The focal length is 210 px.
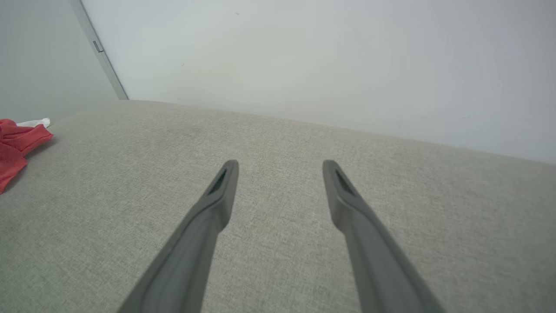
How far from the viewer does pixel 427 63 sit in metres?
0.377

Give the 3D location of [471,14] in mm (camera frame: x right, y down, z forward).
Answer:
(309, -221, 316)

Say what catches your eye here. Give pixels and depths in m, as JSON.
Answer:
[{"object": "pale wall", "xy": [304, 56], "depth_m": 0.457}]

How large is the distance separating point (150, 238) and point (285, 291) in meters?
0.130

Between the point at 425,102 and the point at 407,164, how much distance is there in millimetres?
234

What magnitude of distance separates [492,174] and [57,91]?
1.009 metres

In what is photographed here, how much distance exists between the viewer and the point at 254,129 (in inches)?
13.84

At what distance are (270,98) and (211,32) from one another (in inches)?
8.29

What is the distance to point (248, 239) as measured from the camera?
18.5cm

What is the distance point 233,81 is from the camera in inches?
22.28

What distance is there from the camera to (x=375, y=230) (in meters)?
0.069

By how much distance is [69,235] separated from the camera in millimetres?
198

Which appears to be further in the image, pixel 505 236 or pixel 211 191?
pixel 505 236

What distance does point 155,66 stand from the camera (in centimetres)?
64.9

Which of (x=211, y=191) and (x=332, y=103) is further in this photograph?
(x=332, y=103)

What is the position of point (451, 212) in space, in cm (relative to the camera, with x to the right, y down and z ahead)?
(16.7, 5.6, 19.6)

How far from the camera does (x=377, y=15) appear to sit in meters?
0.368

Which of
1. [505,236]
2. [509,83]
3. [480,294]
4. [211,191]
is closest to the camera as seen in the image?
[211,191]
